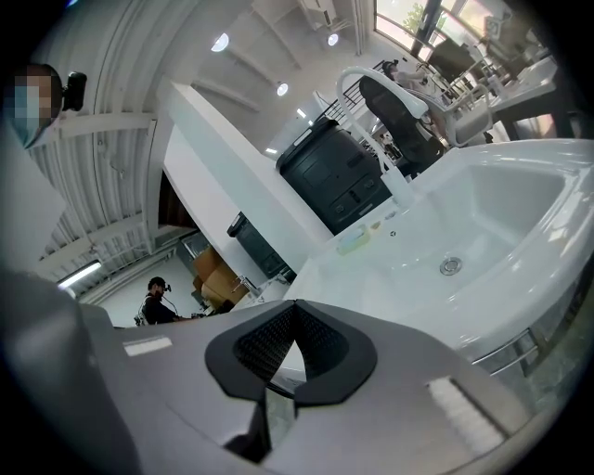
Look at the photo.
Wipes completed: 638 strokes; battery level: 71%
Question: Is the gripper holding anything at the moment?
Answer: No, it looks empty

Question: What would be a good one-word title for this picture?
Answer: Washbasin

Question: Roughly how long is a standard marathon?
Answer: About 42.2 kilometres

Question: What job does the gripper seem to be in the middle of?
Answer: It's not clear, but the gripper is beside a white sink, perhaps for a cleaning or tidying task.

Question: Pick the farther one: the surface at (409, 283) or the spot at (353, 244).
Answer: the spot at (353, 244)

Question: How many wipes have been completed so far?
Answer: 638 strokes

